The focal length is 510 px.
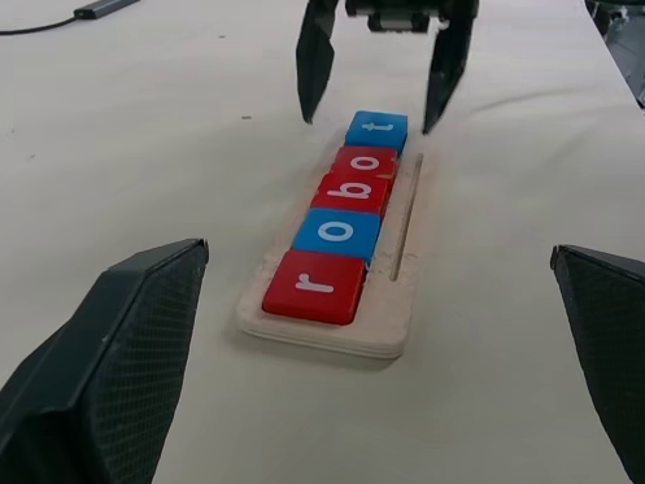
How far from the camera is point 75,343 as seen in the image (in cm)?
6.4

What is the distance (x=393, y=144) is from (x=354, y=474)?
18.8 cm

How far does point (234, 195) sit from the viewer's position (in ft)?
0.95

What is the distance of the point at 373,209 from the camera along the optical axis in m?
0.24

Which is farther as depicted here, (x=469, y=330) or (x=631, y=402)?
(x=469, y=330)

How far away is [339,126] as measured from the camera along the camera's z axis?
35.3 cm

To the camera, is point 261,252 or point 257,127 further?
point 257,127

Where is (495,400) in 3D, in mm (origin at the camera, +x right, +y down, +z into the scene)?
(60, 55, 177)

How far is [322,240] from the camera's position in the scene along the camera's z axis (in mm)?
222

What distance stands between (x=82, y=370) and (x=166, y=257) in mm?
26

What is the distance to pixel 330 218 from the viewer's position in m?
0.23

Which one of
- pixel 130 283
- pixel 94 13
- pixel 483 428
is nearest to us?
pixel 130 283

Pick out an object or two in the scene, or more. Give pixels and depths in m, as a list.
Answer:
- wooden tray [404,292]: 0.213 m

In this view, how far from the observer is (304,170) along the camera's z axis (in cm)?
31.0

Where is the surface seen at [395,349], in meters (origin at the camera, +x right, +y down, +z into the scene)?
(0.027, 0.040, 0.190)

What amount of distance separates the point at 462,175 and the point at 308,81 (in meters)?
0.11

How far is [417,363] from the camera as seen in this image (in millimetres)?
191

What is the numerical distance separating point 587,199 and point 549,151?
0.06 metres
